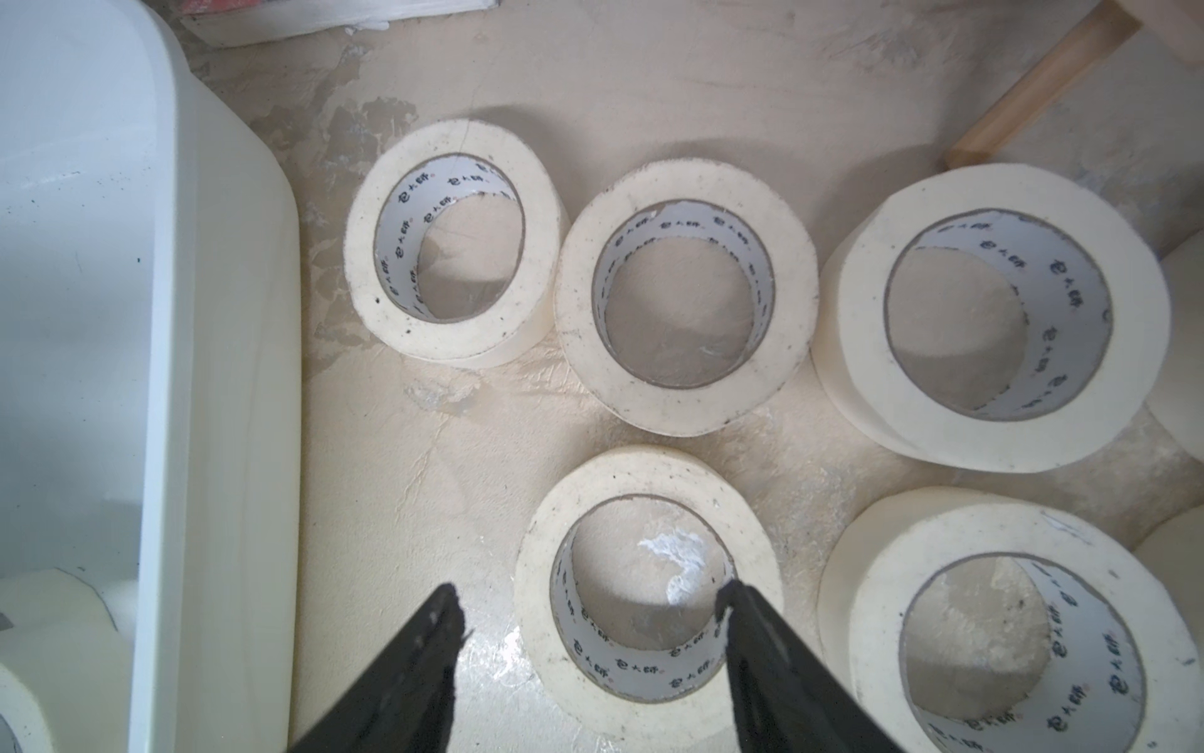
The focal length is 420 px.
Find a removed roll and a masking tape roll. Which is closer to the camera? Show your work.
Removed roll: at (453, 160), depth ≈ 21.7 cm
Masking tape roll: at (1013, 215), depth ≈ 17.2 cm
Compare the depths: 17.2 < 21.7
Closer: masking tape roll
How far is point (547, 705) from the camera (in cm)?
22.0
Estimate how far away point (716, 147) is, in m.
0.23
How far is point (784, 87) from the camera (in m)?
0.23
